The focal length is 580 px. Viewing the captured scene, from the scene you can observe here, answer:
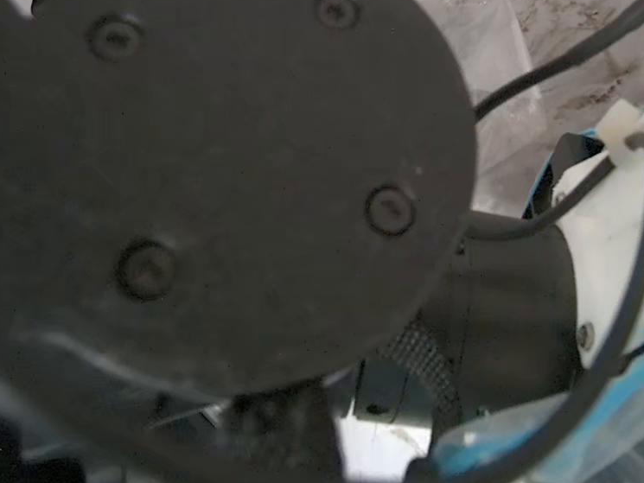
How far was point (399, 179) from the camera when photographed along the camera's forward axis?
0.069 metres

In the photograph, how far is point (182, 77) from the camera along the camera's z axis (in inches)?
2.79

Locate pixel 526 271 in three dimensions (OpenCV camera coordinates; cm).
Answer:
(5.0, 0.7, 13.6)

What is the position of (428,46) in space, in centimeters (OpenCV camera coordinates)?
(1.4, -2.4, 7.3)

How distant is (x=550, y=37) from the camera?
25.2 centimetres

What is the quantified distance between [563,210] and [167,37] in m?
0.107

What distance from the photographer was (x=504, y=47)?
0.266 m

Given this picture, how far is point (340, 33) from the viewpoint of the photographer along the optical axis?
0.239 feet

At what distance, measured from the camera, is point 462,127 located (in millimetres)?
71

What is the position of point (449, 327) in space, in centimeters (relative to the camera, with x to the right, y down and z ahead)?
(3.0, 1.8, 13.5)

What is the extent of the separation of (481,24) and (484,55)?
0.051 feet

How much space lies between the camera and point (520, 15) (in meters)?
0.261

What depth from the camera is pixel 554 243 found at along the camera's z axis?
0.140 meters

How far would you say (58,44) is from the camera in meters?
0.071
